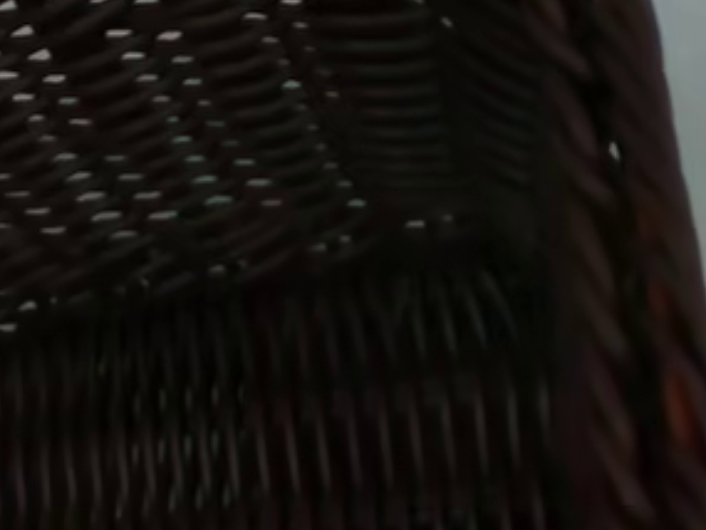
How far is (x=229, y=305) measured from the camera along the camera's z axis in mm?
335

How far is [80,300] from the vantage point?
0.347 metres

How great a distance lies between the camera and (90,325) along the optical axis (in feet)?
1.133

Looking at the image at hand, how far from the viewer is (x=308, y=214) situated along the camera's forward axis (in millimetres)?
321

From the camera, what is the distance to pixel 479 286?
0.320 m

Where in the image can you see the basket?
[199, 127]

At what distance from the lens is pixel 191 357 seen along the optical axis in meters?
0.334

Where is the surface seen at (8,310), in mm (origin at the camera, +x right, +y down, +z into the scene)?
(-81, 11, 350)

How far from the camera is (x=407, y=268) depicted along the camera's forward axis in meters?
0.325

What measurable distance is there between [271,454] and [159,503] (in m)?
0.027

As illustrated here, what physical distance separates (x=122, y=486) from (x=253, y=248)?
0.193 feet

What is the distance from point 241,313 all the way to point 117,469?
43 millimetres

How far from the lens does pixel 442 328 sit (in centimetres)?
31.9

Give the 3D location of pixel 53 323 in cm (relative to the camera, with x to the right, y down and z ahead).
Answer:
(-7.0, 1.4, 34.8)
